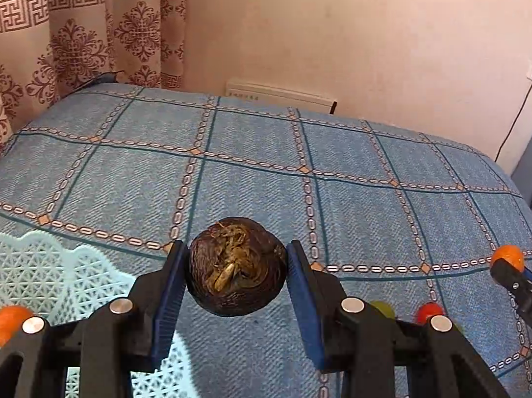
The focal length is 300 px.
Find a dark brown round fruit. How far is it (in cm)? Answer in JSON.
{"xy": [237, 271], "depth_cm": 9.8}
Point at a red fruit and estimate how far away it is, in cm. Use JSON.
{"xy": [426, 312], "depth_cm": 19.8}
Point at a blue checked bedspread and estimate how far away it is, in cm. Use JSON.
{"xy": [335, 185], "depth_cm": 32.9}
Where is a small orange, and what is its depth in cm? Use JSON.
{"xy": [9, 320], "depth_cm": 13.8}
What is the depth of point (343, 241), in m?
0.271
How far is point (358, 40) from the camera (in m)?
0.899
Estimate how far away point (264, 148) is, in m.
0.370
